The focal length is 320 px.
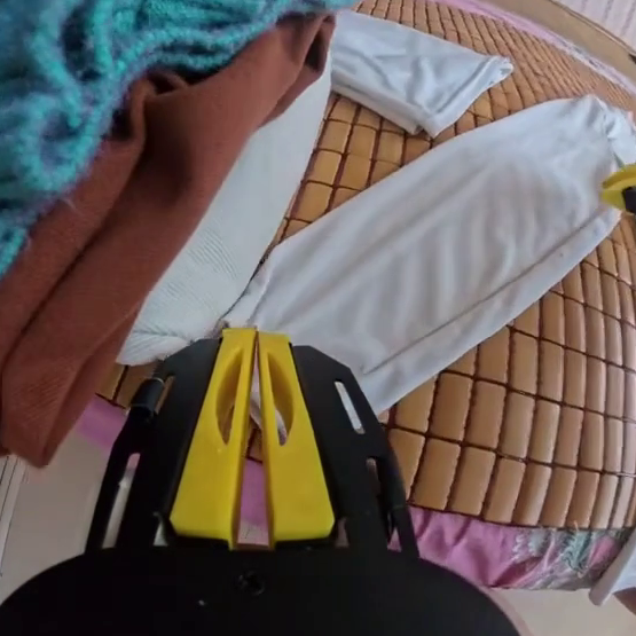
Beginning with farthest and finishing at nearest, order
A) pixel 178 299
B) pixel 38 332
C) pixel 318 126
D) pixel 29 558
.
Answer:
pixel 29 558 > pixel 318 126 > pixel 178 299 > pixel 38 332

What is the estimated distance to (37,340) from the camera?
5.9cm

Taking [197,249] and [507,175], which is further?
[507,175]

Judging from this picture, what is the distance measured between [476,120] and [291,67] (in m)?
0.264

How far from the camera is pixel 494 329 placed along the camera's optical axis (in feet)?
0.648

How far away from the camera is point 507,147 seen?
266 mm

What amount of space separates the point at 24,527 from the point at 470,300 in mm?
1187

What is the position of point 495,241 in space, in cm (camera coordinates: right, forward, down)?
(13.4, 22.2, -5.7)

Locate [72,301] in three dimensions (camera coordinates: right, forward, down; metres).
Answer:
(-0.061, 0.066, -0.005)

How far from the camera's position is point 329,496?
2.64 inches

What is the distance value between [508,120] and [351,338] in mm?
308

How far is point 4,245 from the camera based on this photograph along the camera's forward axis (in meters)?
0.050

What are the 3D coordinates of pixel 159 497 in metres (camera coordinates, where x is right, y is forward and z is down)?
(-0.033, 0.057, 0.039)

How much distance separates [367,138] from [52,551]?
1.169m

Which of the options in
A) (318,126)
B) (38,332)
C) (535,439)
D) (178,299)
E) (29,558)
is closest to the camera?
(38,332)

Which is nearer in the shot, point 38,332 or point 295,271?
point 38,332

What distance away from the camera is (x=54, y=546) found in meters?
0.563

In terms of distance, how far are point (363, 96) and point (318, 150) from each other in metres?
0.087

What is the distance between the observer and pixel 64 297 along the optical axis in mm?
64

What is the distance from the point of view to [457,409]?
0.185 meters

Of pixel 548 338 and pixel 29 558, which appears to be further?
pixel 29 558

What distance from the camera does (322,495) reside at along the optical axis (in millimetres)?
65
